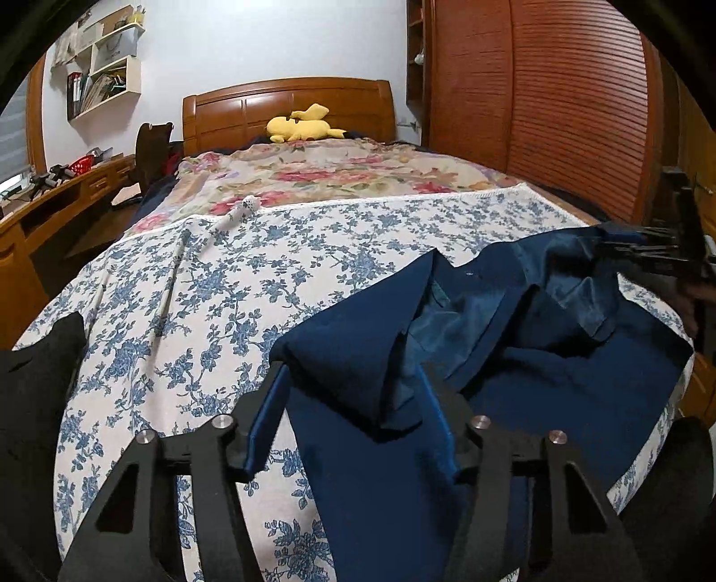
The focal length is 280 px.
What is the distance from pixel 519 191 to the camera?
66.8cm

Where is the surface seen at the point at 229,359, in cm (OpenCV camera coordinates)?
(-11.7, 5.5, 24.2)

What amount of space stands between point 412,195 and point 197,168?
1.070 metres

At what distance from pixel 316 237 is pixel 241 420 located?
408 millimetres

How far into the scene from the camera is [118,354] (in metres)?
0.229

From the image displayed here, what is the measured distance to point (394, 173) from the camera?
87.7cm

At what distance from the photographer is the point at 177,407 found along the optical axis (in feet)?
0.621

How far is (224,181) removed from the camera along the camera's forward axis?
0.869 meters

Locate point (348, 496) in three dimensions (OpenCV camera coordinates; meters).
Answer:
(-0.002, 0.107, 0.125)

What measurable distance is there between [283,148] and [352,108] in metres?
0.639

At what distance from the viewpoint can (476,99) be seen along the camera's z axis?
976 mm

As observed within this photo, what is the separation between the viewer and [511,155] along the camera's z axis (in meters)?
0.919

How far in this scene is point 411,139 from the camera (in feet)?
5.766

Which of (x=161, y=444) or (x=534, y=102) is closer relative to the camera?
(x=161, y=444)

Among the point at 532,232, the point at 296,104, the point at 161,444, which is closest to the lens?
the point at 161,444

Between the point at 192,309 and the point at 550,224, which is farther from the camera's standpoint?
the point at 550,224

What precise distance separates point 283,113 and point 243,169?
2.293 feet
